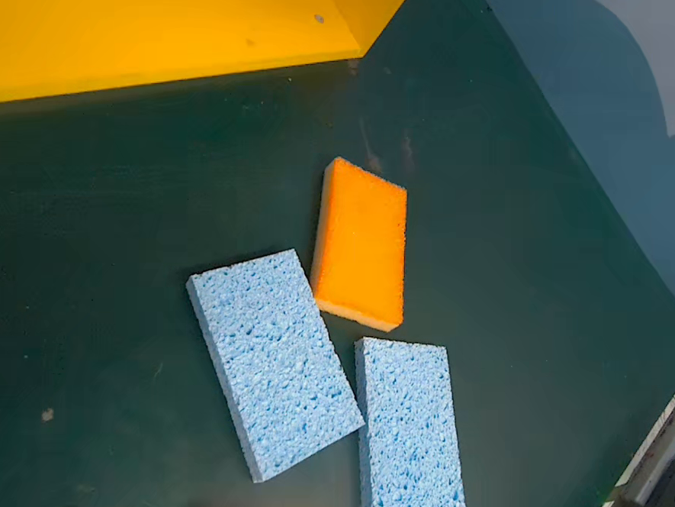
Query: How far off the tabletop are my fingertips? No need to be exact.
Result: 218 mm.
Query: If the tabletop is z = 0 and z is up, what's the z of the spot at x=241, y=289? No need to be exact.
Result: 15 mm.
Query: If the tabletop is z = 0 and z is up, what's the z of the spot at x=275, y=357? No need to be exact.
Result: 16 mm.
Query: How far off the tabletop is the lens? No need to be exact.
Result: 311 mm.
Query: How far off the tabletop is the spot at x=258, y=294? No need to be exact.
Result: 16 mm.
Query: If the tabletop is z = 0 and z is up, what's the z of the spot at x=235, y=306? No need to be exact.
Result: 16 mm.
